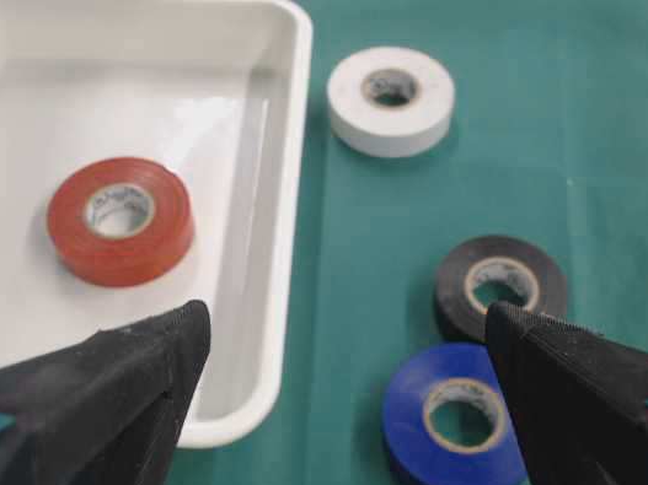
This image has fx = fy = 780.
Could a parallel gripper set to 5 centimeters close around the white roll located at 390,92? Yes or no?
No

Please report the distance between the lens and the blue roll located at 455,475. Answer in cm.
33.9 centimeters

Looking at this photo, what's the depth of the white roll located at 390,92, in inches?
19.4 inches

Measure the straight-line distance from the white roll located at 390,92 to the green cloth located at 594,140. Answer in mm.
129 millimeters

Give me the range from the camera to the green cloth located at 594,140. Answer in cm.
47.6 centimeters

